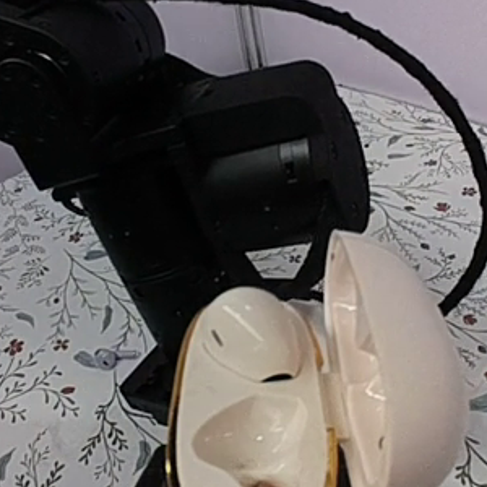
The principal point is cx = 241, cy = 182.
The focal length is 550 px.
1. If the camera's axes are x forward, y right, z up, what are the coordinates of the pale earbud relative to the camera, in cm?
(8.3, 0.2, -2.2)
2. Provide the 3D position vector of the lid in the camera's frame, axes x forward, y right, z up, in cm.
(6.5, 2.0, -2.3)
